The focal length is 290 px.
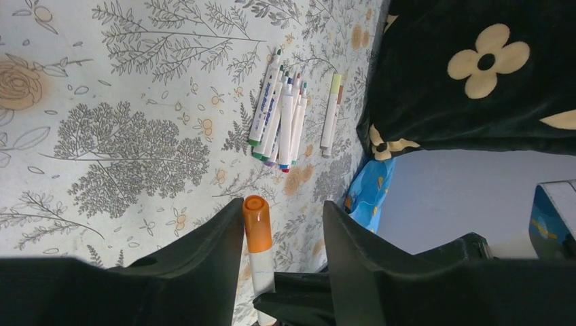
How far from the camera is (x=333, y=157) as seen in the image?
0.544m

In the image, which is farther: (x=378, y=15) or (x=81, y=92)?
(x=378, y=15)

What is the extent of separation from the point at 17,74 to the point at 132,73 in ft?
0.209

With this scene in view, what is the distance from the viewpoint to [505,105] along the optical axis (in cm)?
47.1

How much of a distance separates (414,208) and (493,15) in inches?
18.46

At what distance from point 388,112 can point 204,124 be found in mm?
405

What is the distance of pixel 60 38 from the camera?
17.2 cm

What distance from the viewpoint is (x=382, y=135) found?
609 mm

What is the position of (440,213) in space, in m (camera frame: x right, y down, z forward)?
(0.382, 0.120, 0.735)

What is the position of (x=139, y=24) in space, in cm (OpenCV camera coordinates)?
(-10.6, -10.0, 20.5)

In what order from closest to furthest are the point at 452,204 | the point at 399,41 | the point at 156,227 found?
the point at 156,227, the point at 399,41, the point at 452,204

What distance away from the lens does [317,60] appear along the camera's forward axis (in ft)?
1.340

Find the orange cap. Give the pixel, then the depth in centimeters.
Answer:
(257, 221), 13.8 centimeters

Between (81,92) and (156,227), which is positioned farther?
(156,227)

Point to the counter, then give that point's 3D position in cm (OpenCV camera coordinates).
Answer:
[102,81], at (-12.7, -5.7, 19.6)

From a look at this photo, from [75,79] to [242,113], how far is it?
0.519 ft

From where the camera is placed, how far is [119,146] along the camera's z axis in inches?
8.54

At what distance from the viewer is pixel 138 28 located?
0.206 meters

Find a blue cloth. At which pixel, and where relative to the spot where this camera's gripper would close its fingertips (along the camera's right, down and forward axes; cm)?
(367,190), offset (17.8, 3.6, 51.2)

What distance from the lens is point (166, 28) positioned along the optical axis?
22.1 cm
